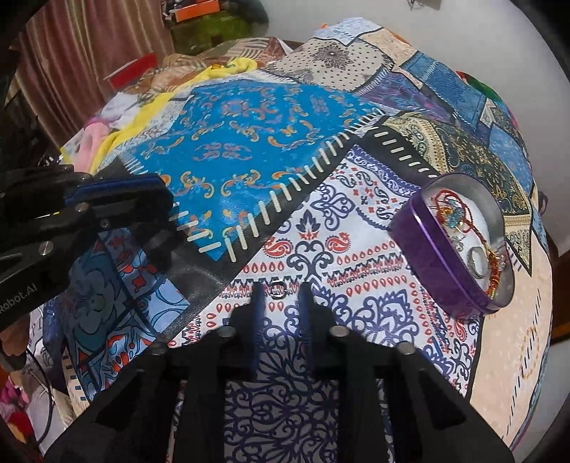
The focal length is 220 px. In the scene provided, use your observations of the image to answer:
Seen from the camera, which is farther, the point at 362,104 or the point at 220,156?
the point at 362,104

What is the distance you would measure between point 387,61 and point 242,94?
1.442 ft

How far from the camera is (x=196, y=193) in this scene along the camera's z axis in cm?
13.5

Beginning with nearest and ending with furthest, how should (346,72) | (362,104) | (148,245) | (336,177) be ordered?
(148,245) < (336,177) < (362,104) < (346,72)

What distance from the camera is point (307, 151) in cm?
16.2

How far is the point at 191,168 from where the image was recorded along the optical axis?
5.61 inches

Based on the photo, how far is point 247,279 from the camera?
12.5 cm

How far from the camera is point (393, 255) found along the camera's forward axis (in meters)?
0.121

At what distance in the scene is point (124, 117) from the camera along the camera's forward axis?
47.1cm

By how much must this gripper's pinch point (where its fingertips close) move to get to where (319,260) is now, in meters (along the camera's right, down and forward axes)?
(0.024, -0.022, 0.001)

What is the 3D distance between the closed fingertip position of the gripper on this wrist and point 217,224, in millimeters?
57

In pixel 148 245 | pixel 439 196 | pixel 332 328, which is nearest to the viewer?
pixel 332 328

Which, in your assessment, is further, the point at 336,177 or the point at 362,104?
the point at 362,104

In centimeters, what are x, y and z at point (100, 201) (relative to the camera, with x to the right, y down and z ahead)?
(-7.8, -1.5, 7.4)

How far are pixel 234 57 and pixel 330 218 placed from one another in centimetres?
95.0

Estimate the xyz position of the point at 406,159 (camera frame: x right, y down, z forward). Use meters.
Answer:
(0.113, -0.067, 0.160)

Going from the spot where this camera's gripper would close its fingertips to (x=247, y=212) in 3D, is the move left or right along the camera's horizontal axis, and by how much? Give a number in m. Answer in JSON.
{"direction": "left", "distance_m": 0.019}

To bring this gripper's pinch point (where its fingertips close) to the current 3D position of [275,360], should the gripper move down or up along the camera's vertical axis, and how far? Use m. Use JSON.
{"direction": "down", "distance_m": 0.028}

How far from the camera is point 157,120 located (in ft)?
0.937

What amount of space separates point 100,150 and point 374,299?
17.44 inches

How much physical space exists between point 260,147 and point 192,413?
16.5cm

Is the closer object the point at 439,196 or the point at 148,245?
the point at 439,196

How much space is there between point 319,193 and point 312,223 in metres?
0.022

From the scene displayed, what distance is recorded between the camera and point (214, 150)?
0.150m

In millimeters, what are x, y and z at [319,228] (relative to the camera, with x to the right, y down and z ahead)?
(26, -5, 136)

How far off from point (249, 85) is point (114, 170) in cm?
19.1

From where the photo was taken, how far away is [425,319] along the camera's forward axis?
3.87 inches
